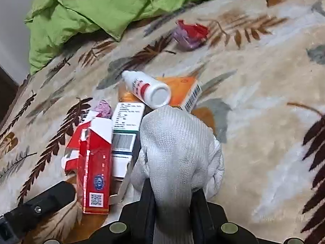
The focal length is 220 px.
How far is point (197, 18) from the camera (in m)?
0.41
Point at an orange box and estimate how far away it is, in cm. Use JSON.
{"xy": [184, 88], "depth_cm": 24.5}
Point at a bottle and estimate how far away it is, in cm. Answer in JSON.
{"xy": [145, 88], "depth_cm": 22.8}
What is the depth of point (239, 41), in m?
0.29
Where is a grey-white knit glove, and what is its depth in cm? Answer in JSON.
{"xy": [177, 152], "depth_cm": 10.4}
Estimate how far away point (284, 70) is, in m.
0.22
